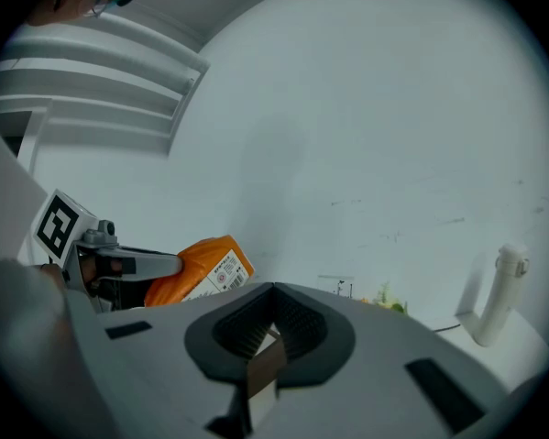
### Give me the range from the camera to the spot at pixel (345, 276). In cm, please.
approximately 29.3cm

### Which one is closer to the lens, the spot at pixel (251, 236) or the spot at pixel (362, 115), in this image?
the spot at pixel (362, 115)

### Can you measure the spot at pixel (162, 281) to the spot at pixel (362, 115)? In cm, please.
approximately 48.2cm

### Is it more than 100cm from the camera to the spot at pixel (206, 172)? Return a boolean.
false

